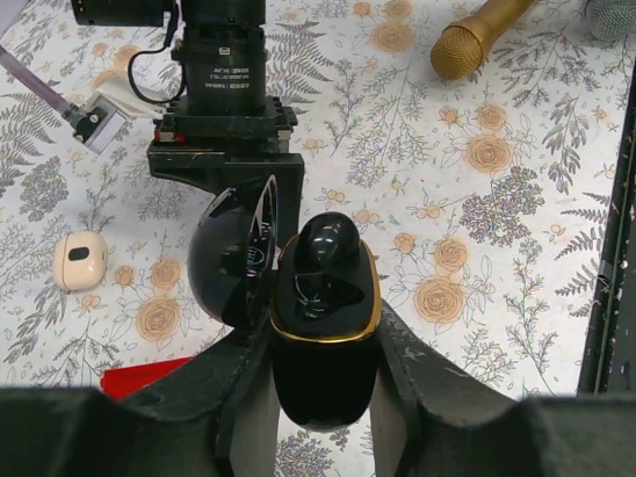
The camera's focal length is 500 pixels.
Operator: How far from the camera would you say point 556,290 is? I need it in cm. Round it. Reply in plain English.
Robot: It's about 39 cm away.
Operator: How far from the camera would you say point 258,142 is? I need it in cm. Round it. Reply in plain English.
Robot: It's about 34 cm away.
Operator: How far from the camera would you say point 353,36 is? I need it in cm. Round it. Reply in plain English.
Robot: It's about 53 cm away.
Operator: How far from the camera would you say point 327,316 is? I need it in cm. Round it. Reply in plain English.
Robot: It's about 11 cm away.
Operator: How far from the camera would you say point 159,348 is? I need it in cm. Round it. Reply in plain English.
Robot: It's about 42 cm away.
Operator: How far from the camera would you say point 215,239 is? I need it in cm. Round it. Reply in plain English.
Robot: It's about 10 cm away.
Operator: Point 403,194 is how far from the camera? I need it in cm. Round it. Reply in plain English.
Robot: I'd say 45 cm.
